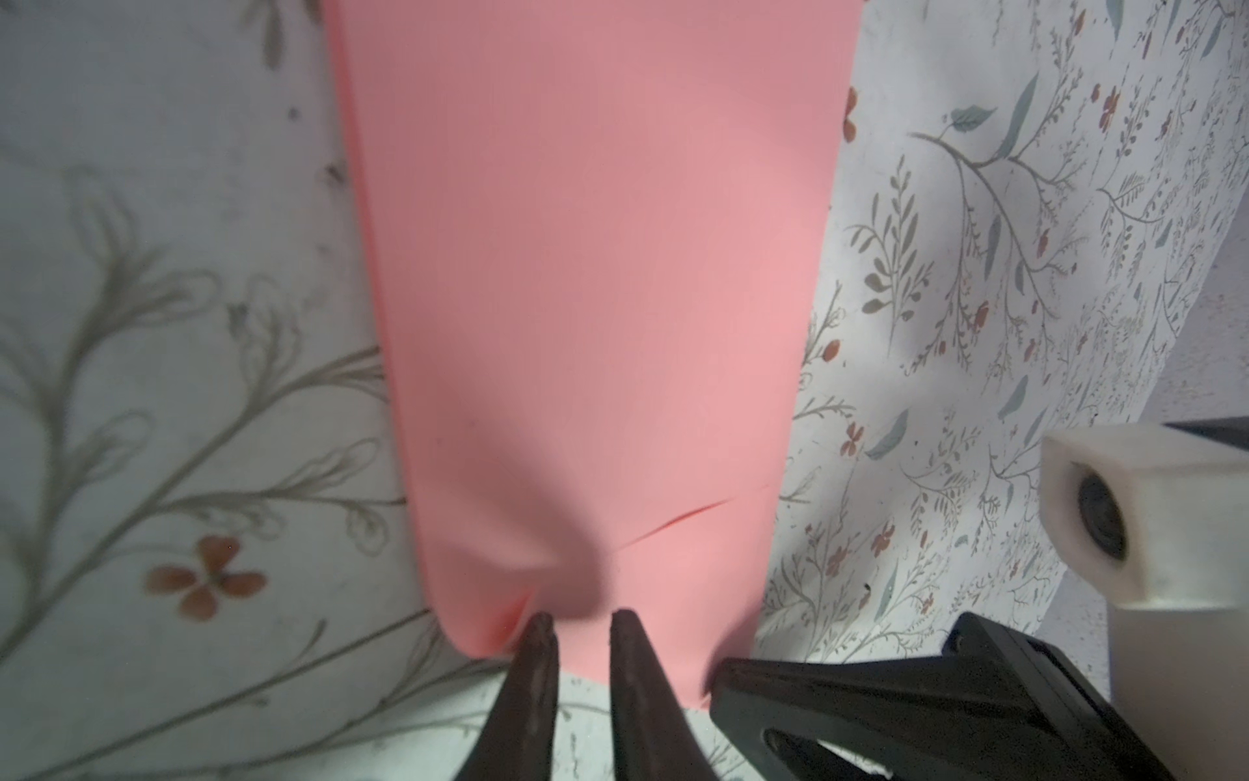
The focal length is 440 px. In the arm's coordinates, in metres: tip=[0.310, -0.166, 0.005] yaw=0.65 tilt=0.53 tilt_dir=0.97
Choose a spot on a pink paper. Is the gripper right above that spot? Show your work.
Pink paper: at (592, 153)
Where the gripper would land: (572, 621)
Gap right in the picture ≈ 0.004 m
Gap up in the picture ≈ 0.090 m
Picture right, in the arm's axes = (cos(yaw), sin(yaw)) = (cos(0.65), sin(0.65)) = (0.796, 0.605)
Picture up, in the arm's axes = (-sin(yaw), cos(yaw)) = (-0.605, 0.796)
Move = gap right · picture right + gap up · picture up = 0.004 · (0.796, 0.605) + 0.090 · (-0.605, 0.796) = (-0.051, 0.074) m
Goal = tip + move = (0.310, -0.166) + (-0.051, 0.074) = (0.259, -0.092) m
Distance to move = √((-0.051)² + 0.074²) = 0.090 m
Lined up (within 0.02 m)? 0.090 ≥ 0.02, so no
